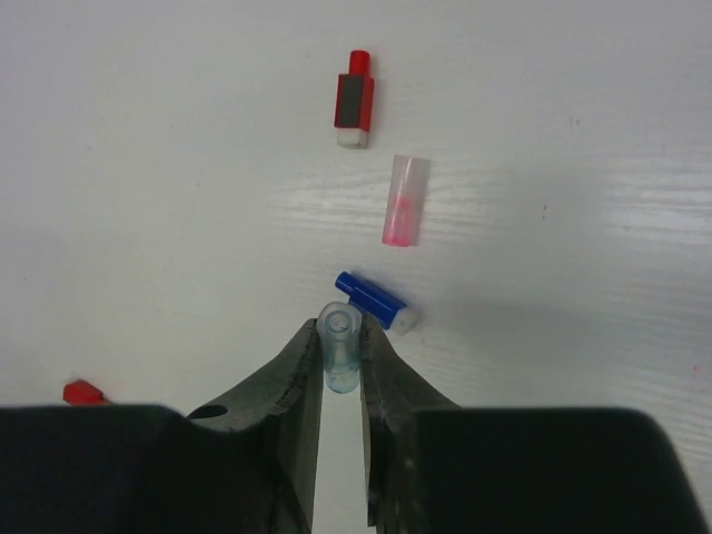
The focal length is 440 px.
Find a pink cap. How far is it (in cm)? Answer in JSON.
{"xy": [404, 200], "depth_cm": 19.2}
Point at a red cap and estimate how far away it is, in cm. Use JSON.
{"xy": [355, 97], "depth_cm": 18.9}
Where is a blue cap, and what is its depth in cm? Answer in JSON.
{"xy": [374, 302], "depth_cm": 19.4}
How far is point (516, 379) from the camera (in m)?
0.18
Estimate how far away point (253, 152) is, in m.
0.23
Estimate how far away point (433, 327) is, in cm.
19.5
